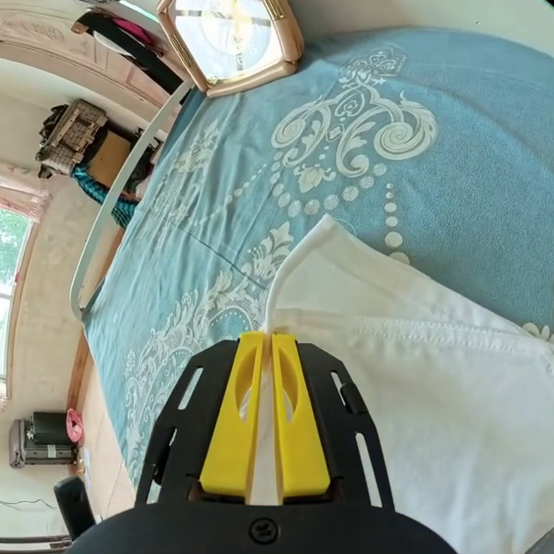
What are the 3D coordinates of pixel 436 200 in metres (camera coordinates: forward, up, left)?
(0.196, 0.076, -0.142)

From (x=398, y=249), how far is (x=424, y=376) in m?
0.108

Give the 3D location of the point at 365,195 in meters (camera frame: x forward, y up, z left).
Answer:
(0.243, 0.086, -0.089)

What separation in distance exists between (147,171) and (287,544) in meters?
2.272

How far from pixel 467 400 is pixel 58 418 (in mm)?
4364

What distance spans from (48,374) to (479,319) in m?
3.960

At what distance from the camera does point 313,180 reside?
29.3cm

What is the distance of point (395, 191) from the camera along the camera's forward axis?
0.224 metres

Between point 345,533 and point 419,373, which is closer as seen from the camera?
point 345,533

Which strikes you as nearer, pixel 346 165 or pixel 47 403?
pixel 346 165

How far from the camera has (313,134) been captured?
12.80 inches

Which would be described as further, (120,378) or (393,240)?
(120,378)

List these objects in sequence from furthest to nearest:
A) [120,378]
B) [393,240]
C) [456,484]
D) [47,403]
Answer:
[47,403] → [120,378] → [393,240] → [456,484]

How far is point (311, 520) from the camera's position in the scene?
0.035 m

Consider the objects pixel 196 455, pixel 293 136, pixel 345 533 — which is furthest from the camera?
pixel 293 136

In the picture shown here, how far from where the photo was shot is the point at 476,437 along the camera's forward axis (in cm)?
11.0

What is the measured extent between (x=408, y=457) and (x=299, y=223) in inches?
9.74

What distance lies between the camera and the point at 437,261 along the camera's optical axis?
17.9 cm

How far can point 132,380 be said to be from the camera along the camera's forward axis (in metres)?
0.397

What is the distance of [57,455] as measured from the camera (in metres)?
1.947

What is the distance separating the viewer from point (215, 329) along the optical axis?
301 mm

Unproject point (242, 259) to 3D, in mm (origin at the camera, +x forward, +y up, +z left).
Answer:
(316, 23, 44)

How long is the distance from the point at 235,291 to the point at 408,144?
0.860ft
